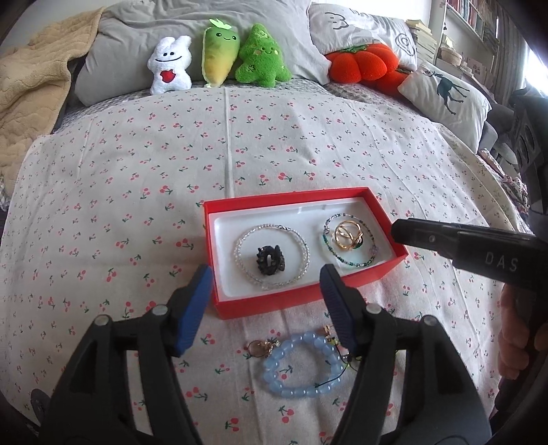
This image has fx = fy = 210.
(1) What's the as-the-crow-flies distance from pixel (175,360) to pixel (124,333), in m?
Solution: 0.112 metres
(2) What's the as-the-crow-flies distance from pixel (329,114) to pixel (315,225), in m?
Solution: 0.295 metres
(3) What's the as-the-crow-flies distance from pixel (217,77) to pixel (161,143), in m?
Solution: 0.296 metres
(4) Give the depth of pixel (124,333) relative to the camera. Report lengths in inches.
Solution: 2.3 inches
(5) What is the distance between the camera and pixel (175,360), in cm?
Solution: 13.5 centimetres
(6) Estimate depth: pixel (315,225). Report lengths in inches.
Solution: 8.0 inches
